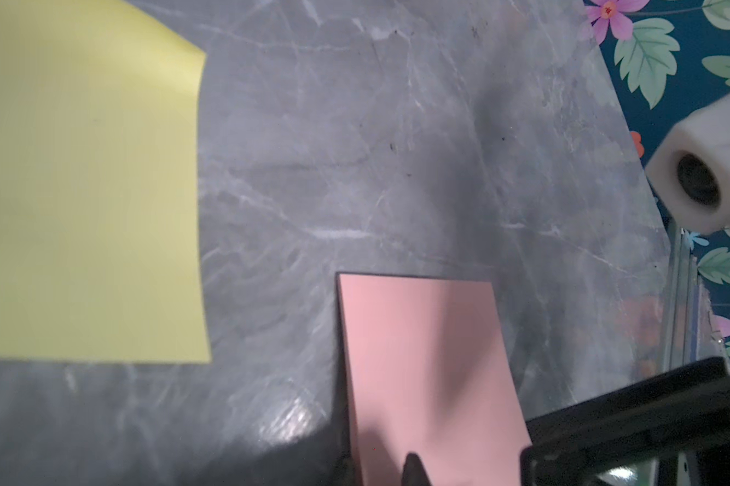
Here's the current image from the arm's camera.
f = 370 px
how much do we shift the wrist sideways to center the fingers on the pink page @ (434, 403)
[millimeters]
15mm to the right
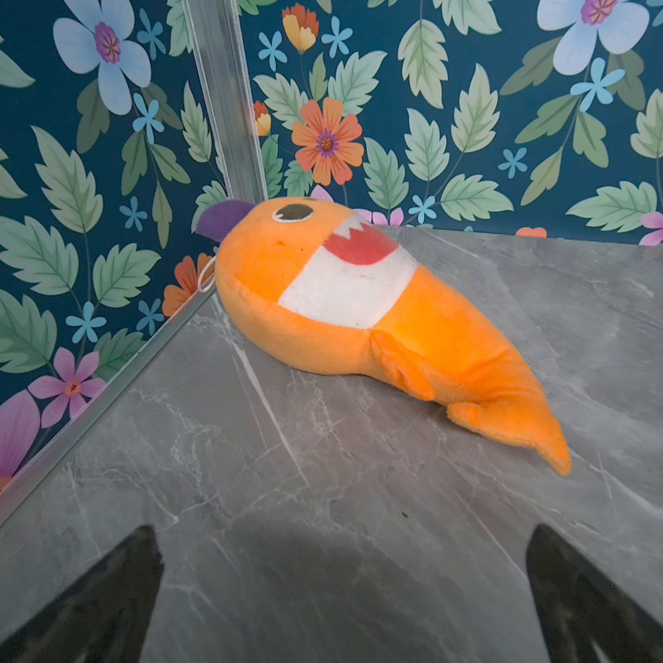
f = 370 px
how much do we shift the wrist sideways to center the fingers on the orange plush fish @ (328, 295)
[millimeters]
11mm to the left
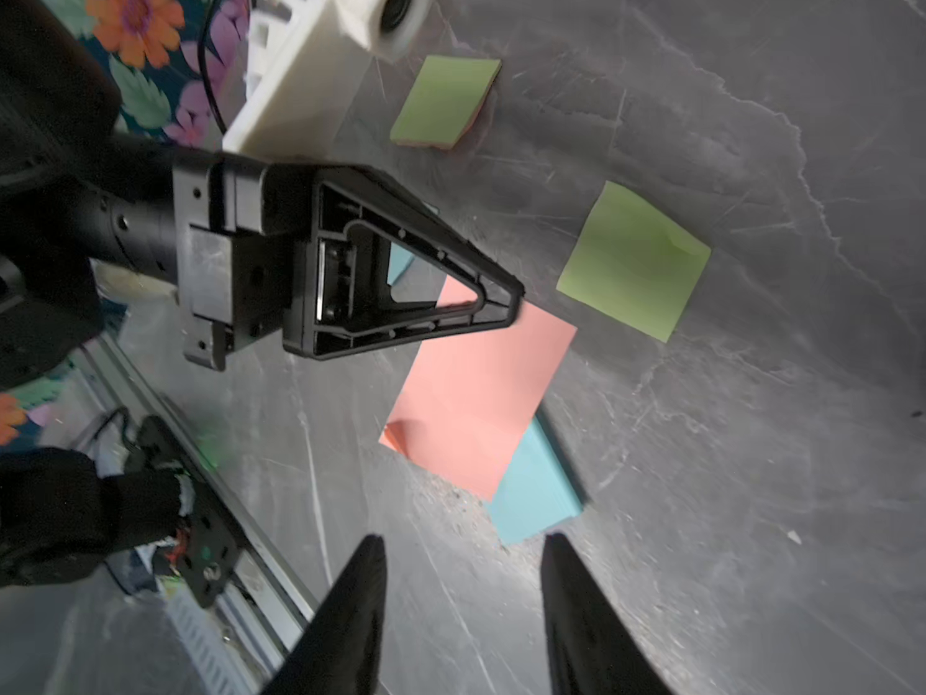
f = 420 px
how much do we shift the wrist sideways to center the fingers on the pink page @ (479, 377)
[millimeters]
10mm to the right
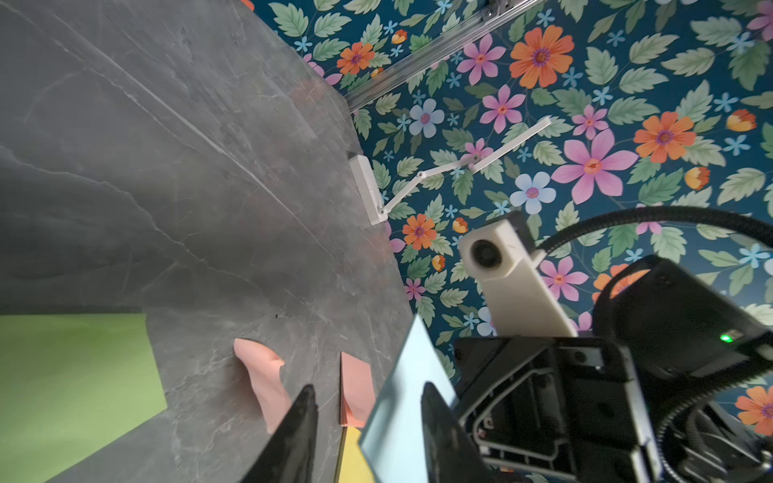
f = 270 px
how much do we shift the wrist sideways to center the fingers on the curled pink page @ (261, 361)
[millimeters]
93mm to the left
